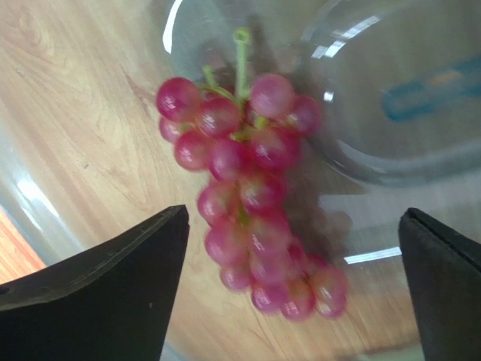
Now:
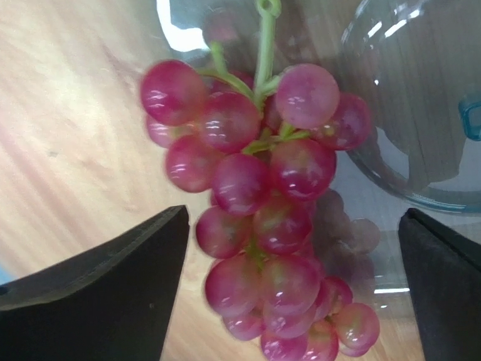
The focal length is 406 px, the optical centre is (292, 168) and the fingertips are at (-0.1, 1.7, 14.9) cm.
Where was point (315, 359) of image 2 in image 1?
[295, 311]
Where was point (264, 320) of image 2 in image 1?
[252, 271]
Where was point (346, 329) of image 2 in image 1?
[321, 288]
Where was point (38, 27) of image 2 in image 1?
[81, 67]
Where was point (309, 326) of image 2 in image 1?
[287, 276]
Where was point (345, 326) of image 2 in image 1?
[320, 285]
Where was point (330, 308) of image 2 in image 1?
[305, 266]
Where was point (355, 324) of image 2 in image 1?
[327, 283]
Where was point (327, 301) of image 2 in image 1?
[302, 258]
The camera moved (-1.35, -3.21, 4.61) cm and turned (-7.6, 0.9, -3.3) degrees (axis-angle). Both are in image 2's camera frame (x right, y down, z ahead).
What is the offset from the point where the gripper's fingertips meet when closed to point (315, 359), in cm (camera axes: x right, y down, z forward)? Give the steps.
Match in image 1: (295, 311)
Lens distortion: small
Corrected for the turn = (295, 311) rotated by (7.6, -0.9, 3.3) degrees = (282, 253)
Shift in y = 253 - 359 = -106 px
Pixels from centre = 253 - 168 = 85 px
Depth = (focal length * move down - pixels from centre * move ahead) / shift = (406 * (-3.21) - 85 * 4.61) / (-106) = (-1303.26 - 391.85) / (-106) = -1695.11 / (-106) = 16.0 cm
Right of the camera = (x - centre x) * depth / focal length = (315 - 292) * 16.0 / 406 = 0.9 cm
Down from the camera = (y - centre y) * depth / focal length = (359 - 168) * 16.0 / 406 = 7.5 cm
Offset = (right, down, depth) - fingertips = (0.9, 7.5, 16.0) - (-0.1, 1.7, 14.9) = (1.0, 5.8, 1.1) cm
Is that point where the fingertips would close? no
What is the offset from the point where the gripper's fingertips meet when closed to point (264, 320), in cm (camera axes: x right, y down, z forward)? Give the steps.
Match in image 1: (252, 271)
Lens distortion: small
Corrected for the turn = (252, 271) rotated by (7.6, -0.9, 3.3) degrees = (242, 213)
Shift in y = 213 - 320 = -107 px
Pixels from centre = 213 - 168 = 45 px
Depth = (focal length * move down - pixels from centre * move ahead) / shift = (406 * (-3.21) - 45 * 4.61) / (-107) = (-1303.26 - 207.45) / (-107) = -1510.71 / (-107) = 14.1 cm
Right of the camera = (x - centre x) * depth / focal length = (264 - 292) * 14.1 / 406 = -1.0 cm
Down from the camera = (y - centre y) * depth / focal length = (320 - 168) * 14.1 / 406 = 5.3 cm
Offset = (right, down, depth) - fingertips = (-1.0, 5.3, 14.1) - (-0.1, 1.7, 14.9) = (-0.9, 3.6, -0.8) cm
Is that point where the fingertips would close? maybe
